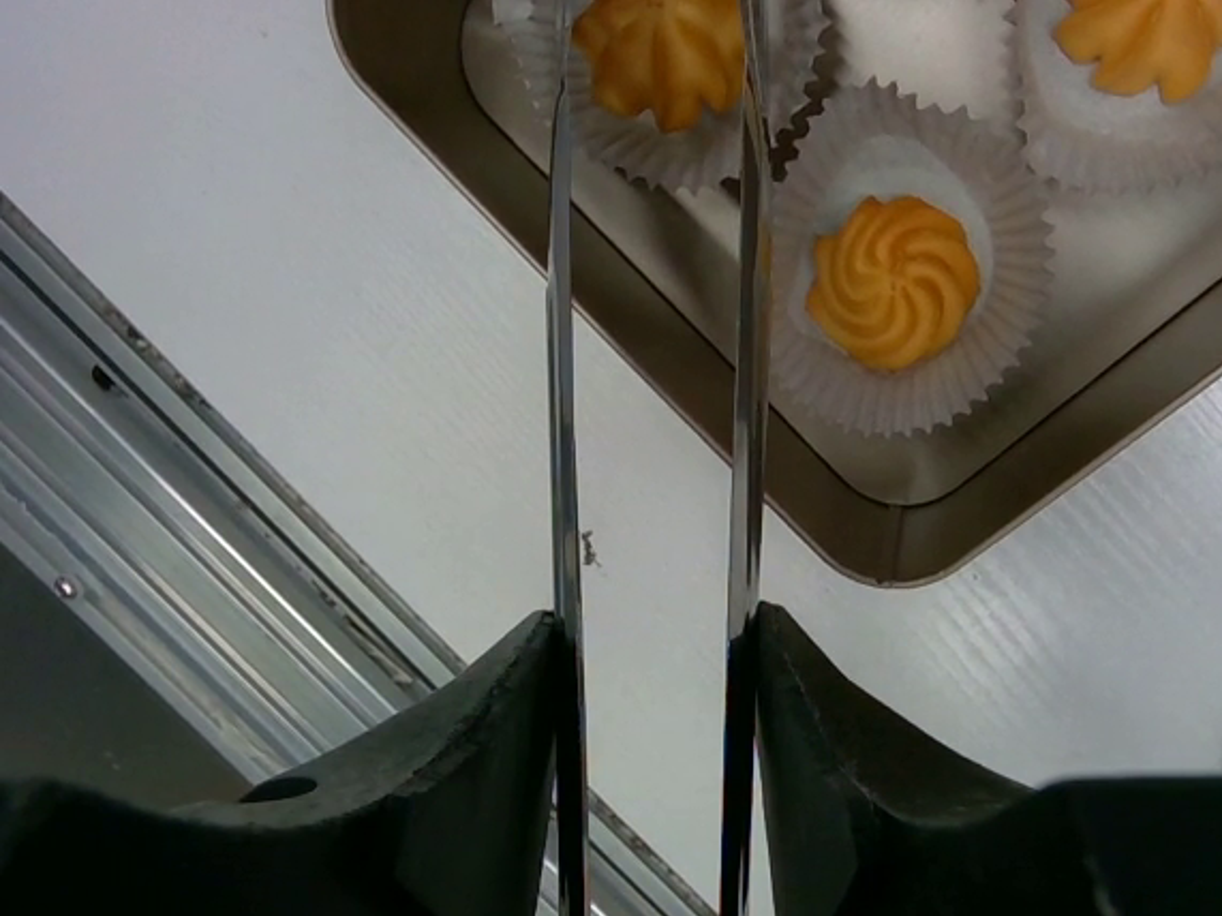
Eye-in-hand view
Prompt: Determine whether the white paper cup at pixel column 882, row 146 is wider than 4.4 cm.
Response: yes

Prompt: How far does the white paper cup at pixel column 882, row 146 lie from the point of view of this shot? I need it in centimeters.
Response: 20.0

